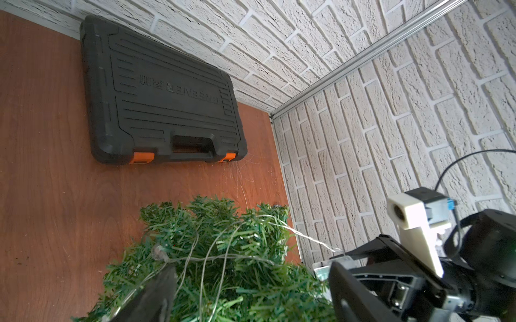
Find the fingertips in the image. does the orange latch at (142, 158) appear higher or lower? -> higher
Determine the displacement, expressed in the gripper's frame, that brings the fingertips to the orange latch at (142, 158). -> left 21.8 cm, down 6.0 cm, forward 26.2 cm
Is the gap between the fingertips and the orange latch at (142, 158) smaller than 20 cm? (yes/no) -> no
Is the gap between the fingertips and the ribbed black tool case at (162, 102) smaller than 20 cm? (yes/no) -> no
